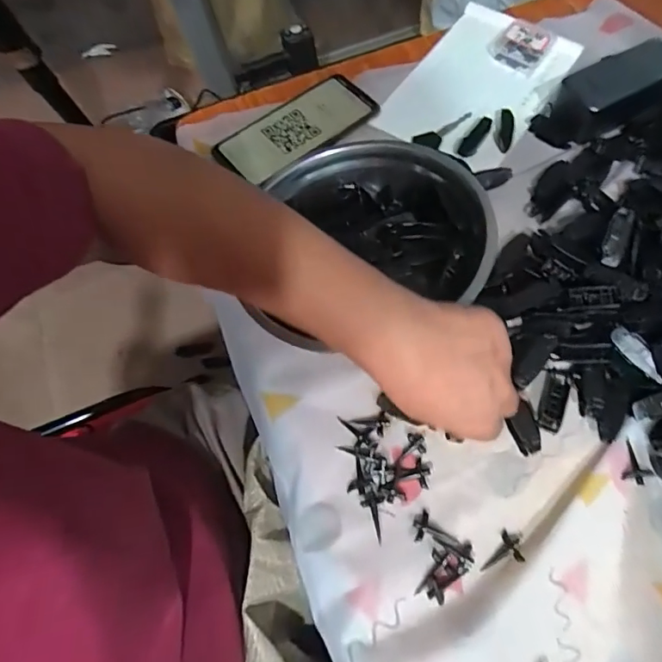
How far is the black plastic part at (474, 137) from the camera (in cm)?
49.3
